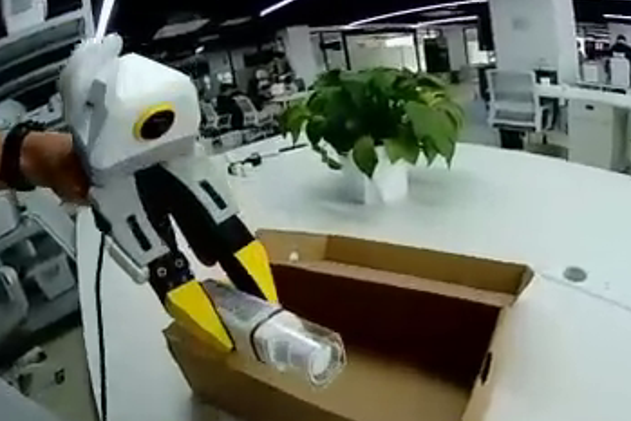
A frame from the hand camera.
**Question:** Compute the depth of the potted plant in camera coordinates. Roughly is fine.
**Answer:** 66 cm

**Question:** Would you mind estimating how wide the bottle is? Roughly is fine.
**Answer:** 3 cm

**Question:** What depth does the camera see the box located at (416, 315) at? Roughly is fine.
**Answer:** 37 cm

